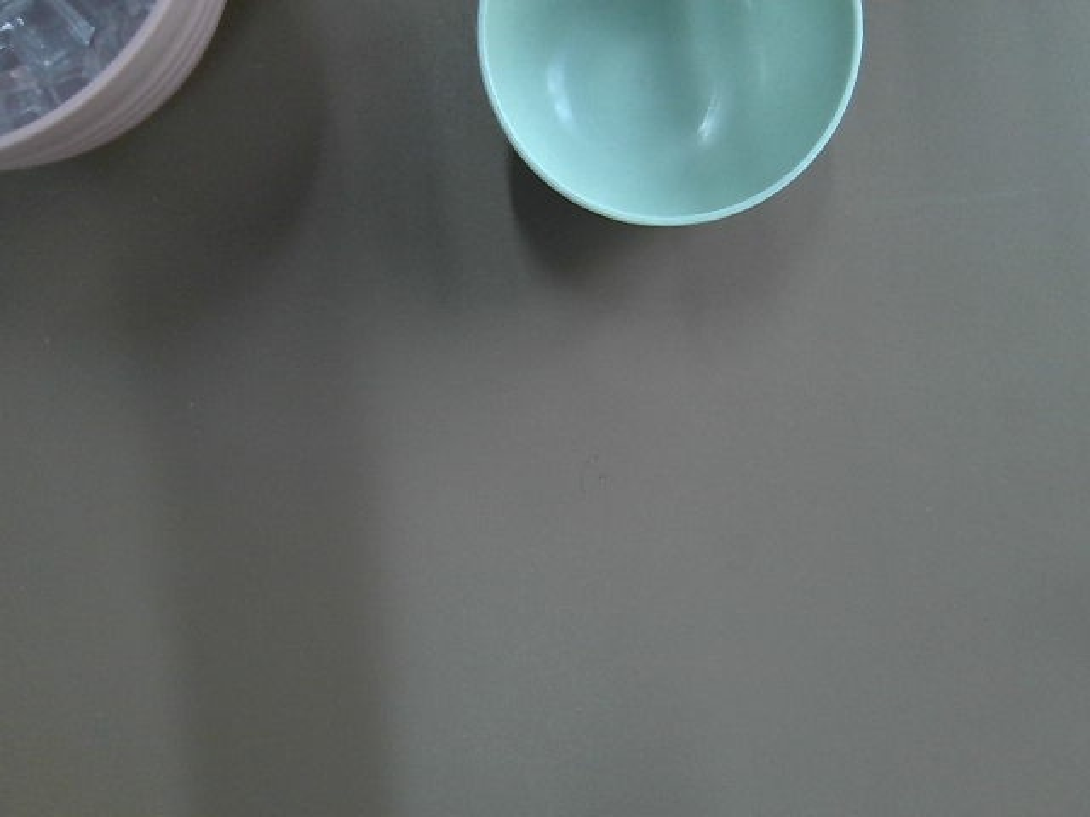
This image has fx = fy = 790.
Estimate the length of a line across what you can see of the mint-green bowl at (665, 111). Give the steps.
True span ≈ 12.2 cm
Edge pixels: (496, 112), (842, 112)
Span in the image = 842 − 496 = 346 px
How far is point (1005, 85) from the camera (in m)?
0.337
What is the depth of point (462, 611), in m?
0.347
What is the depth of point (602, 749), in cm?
35.2
